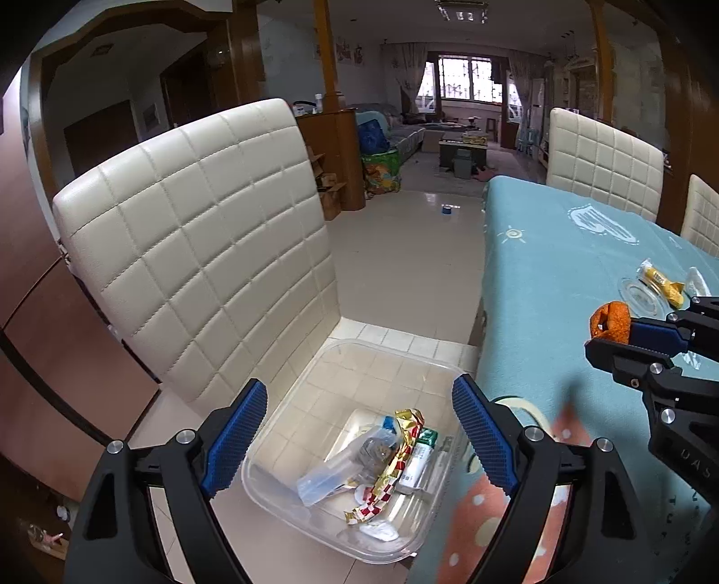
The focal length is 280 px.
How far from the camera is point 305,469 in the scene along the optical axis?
15.81 inches

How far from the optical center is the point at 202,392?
0.32 meters

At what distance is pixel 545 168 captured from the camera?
10.139 ft

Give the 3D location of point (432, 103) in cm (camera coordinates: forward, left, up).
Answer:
(433.5, -147.0, 408.2)

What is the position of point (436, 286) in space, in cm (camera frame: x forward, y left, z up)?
(141.5, -40.2, 9.8)

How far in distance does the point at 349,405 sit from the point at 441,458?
19.9 centimetres

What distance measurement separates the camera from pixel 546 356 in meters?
0.18

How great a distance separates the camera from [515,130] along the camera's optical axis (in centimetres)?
393.8

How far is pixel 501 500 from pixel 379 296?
129.8cm

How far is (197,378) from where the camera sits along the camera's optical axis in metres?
0.31

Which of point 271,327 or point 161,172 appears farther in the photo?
point 271,327

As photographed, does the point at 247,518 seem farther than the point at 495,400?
Yes

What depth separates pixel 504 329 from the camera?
0.21 m

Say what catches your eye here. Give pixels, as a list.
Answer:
- clear bin (288, 404)

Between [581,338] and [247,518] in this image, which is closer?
[581,338]

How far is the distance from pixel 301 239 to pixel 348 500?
0.43 m

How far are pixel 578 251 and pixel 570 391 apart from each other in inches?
8.90

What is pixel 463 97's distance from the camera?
4.06 meters
